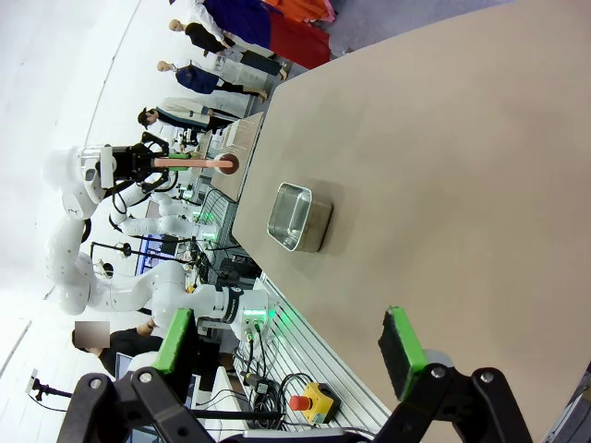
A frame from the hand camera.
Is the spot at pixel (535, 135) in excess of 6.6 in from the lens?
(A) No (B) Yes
B
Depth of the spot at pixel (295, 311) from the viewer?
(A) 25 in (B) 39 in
B
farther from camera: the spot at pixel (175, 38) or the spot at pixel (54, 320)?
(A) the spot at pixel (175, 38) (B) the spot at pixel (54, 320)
A
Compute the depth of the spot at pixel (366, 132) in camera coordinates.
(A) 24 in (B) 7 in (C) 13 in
A
